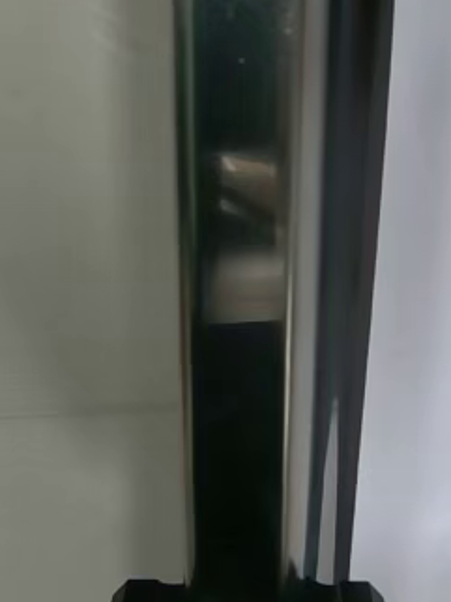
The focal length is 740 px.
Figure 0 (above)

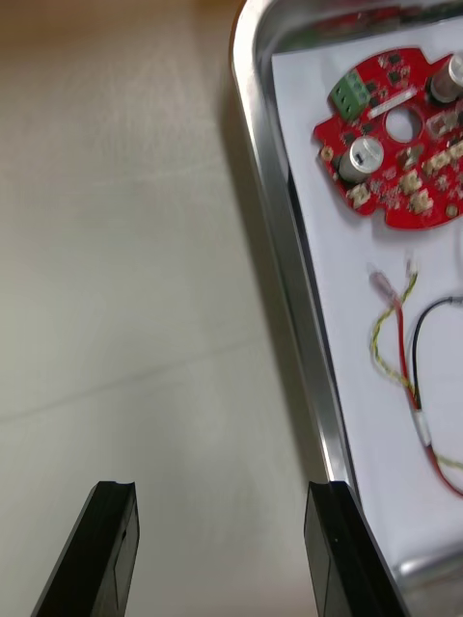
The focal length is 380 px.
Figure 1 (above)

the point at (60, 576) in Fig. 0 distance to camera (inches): 5
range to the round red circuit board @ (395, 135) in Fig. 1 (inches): 7
